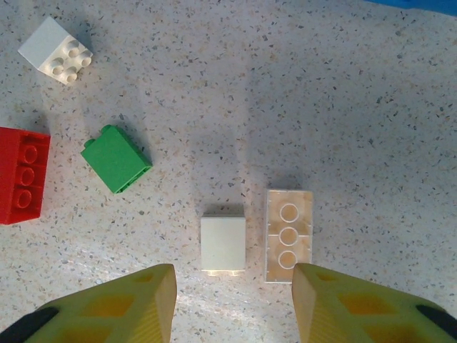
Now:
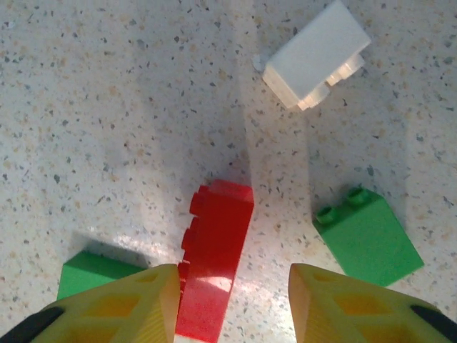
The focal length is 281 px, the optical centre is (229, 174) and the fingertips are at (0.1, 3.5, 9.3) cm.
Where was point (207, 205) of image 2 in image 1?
out of view
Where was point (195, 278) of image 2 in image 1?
out of view
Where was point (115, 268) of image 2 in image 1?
out of view
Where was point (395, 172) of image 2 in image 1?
[137, 115]
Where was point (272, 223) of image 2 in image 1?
[66, 157]
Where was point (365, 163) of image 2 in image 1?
[117, 113]
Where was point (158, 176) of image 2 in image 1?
out of view
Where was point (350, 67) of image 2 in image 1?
[65, 51]
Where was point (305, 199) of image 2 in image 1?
[84, 139]
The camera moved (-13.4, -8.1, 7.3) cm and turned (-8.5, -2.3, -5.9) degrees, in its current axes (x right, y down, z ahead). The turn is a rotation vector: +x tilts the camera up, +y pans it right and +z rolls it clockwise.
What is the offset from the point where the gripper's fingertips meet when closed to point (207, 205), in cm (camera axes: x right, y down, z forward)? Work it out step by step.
Match in image 1: out of view, so can't triangulate
Depth by eye ≈ 10.8 cm
Right of the camera = (x − centre x) × depth / focal length = (207 − 229) × 10.8 / 281 = -0.8 cm
Down from the camera = (y − centre y) × depth / focal length = (205 − 174) × 10.8 / 281 = 1.2 cm
Offset = (right, down, depth) − fingertips = (-0.8, 1.2, 10.8) − (0.1, 3.5, 9.3) = (-0.9, -2.3, 1.5) cm
Between the fingers? no
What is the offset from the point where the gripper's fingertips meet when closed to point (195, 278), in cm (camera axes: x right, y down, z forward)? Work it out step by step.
Match in image 1: out of view, so can't triangulate
Depth by eye ≈ 11.3 cm
Right of the camera = (x − centre x) × depth / focal length = (195 − 229) × 11.3 / 281 = -1.4 cm
Down from the camera = (y − centre y) × depth / focal length = (278 − 174) × 11.3 / 281 = 4.2 cm
Offset = (right, down, depth) − fingertips = (-1.4, 4.2, 11.3) − (0.1, 3.5, 9.3) = (-1.5, 0.7, 2.0) cm
Between the fingers? maybe
